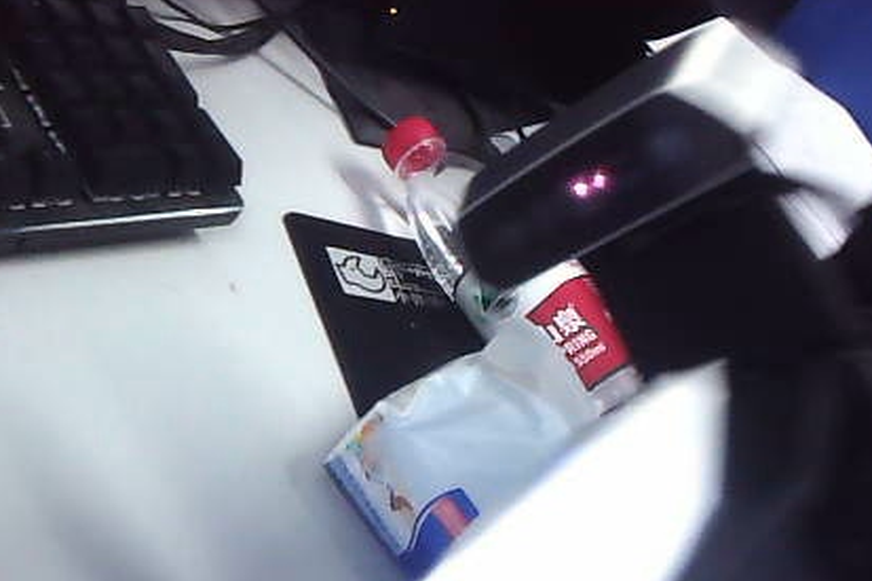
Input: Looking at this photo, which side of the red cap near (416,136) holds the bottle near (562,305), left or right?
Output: right
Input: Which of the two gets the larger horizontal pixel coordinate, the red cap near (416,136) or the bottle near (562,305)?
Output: the bottle
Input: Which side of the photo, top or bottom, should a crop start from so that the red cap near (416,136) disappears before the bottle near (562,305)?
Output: top
